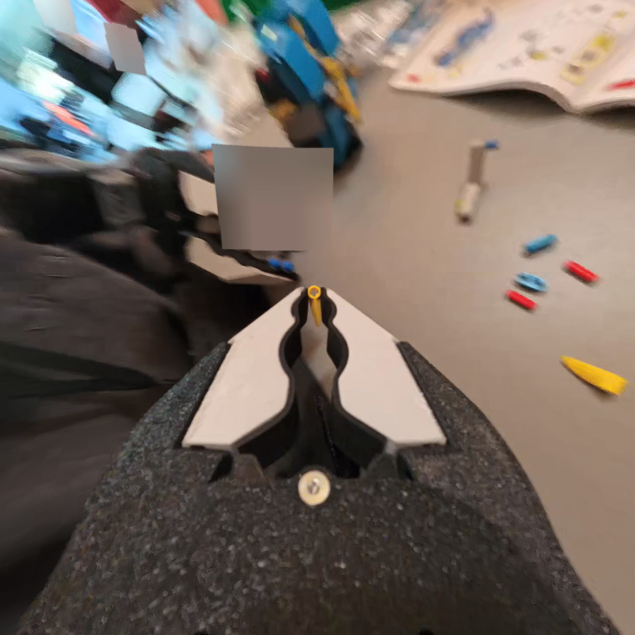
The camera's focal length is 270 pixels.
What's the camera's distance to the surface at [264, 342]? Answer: 94 mm.
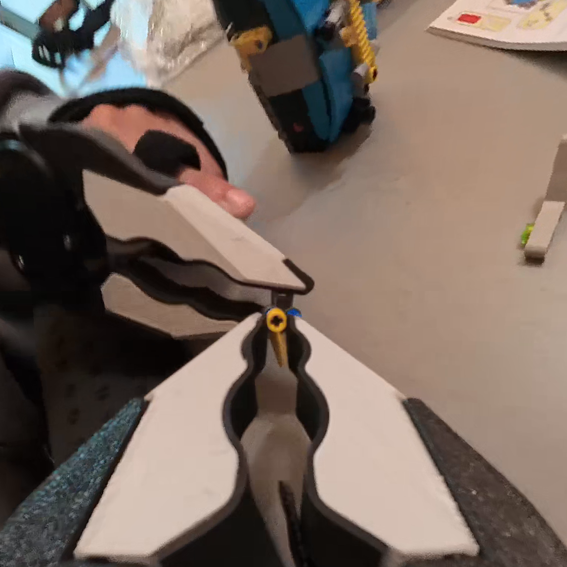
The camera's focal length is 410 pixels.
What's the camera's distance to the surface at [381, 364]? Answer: 187 mm.
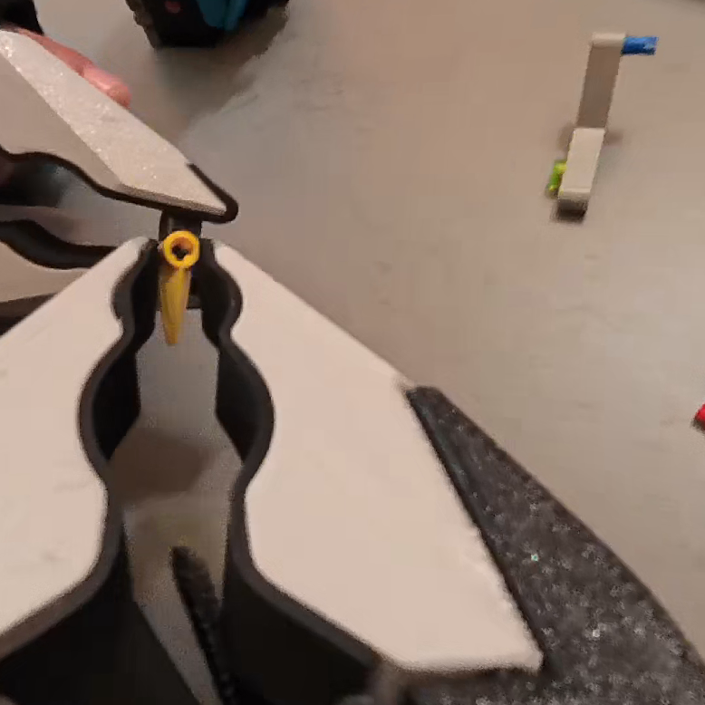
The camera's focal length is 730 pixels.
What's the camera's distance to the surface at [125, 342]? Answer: 99 mm.
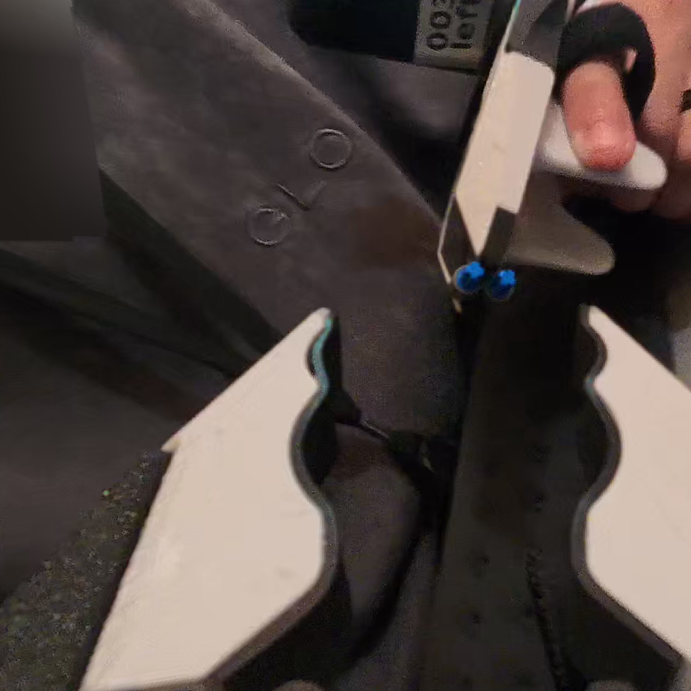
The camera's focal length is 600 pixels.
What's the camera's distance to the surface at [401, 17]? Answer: 250 mm.
